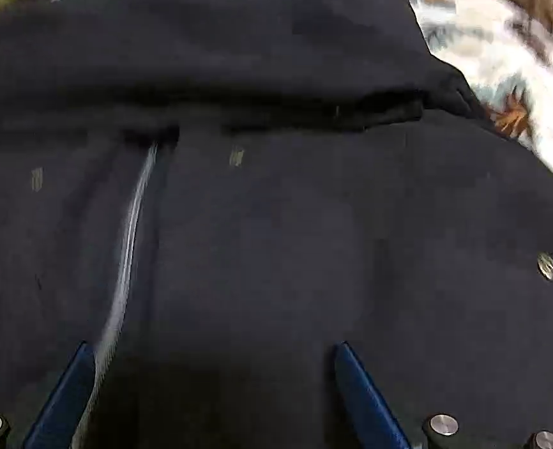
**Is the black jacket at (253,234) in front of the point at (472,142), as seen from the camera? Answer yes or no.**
Yes

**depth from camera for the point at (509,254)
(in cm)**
Somewhere near 13.5 cm.

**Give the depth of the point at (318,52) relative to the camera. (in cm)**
Close to 22.2 cm.

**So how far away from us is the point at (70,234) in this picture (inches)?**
Maybe 6.5 in.

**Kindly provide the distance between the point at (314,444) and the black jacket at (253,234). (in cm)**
About 8.2 cm, straight-line.

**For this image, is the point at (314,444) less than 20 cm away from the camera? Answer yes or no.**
Yes

